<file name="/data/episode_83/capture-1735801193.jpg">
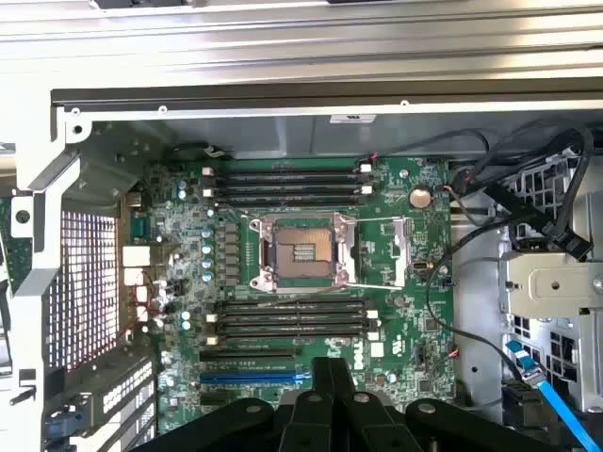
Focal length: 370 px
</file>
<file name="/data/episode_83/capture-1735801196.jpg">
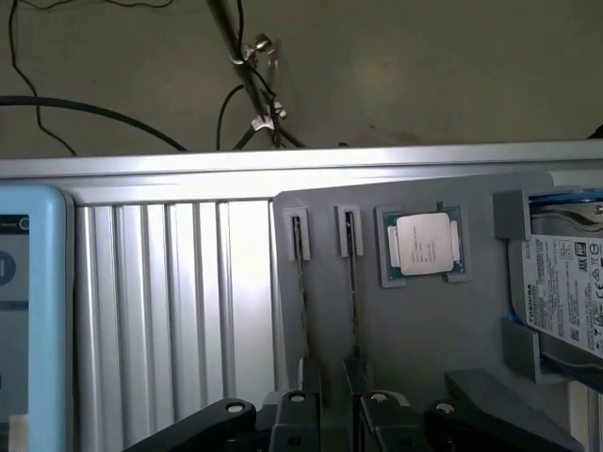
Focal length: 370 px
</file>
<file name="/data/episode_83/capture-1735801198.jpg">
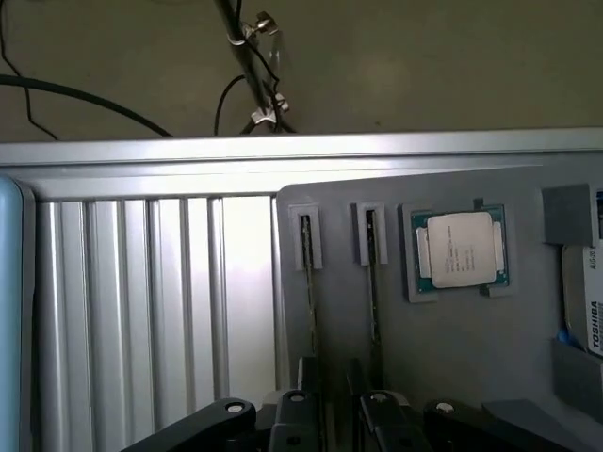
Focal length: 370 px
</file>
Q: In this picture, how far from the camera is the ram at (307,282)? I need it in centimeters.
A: Depth: 21.2 centimetres.
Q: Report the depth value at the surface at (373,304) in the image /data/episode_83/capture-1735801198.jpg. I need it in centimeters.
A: Around 22.4 centimetres.
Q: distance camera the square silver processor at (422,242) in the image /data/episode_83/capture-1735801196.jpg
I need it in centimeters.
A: 25.9 centimetres, roughly.
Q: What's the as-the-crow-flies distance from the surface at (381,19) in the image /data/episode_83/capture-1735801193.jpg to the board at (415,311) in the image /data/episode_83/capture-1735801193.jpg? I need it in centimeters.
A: About 30.0 centimetres, straight-line.
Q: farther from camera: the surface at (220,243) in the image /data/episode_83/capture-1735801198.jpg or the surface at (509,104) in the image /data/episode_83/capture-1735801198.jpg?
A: The surface at (509,104) in the image /data/episode_83/capture-1735801198.jpg sits farther back.
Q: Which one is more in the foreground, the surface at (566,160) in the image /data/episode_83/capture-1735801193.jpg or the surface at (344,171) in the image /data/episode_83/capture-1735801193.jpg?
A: The surface at (566,160) in the image /data/episode_83/capture-1735801193.jpg is closest.
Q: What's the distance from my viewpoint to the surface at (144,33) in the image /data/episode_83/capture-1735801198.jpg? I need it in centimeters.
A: I'd say 109.0 centimetres.
